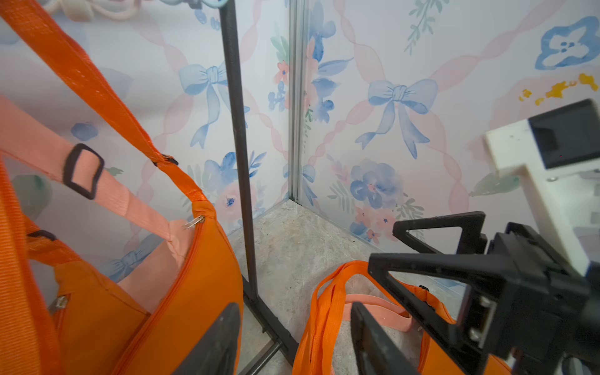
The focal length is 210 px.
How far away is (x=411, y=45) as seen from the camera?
0.415 m

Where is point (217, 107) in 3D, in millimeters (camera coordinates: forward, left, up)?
(483, 179, 180)

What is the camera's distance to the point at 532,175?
121 mm

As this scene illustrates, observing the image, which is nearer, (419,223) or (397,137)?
(419,223)

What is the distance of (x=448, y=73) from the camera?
392 mm

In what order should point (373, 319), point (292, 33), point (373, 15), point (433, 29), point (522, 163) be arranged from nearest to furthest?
point (373, 319) < point (522, 163) < point (433, 29) < point (373, 15) < point (292, 33)

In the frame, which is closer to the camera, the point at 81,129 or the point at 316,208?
the point at 81,129

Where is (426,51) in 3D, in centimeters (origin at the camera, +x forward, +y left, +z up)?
(40.2, -25.0, 25.0)

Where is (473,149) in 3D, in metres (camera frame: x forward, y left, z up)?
(0.410, -0.348, 0.075)

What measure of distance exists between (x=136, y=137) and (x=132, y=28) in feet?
0.820

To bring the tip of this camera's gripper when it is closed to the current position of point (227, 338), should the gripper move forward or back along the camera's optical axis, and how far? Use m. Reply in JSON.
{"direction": "back", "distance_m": 0.019}

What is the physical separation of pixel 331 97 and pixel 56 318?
0.611 meters

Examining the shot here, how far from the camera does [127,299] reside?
255 millimetres

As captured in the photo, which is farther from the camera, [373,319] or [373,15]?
[373,15]

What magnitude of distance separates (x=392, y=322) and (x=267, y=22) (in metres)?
0.682

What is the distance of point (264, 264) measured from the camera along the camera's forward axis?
54.0 cm

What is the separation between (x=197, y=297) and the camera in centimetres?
29.1

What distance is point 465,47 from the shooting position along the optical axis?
364 millimetres

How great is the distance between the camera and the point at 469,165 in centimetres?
42.5

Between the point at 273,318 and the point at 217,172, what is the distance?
0.346 metres

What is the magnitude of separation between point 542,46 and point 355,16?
32.0 centimetres

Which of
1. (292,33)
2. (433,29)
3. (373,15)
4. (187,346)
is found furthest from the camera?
(292,33)

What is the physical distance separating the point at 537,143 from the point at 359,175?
491 mm

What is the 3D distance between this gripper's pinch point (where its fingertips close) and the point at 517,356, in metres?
0.119

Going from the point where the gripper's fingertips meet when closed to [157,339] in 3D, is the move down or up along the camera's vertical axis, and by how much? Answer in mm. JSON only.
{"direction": "down", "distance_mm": 120}

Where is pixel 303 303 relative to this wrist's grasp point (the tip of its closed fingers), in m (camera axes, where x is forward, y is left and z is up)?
(0.367, -0.016, -0.182)

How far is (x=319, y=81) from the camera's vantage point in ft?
1.908
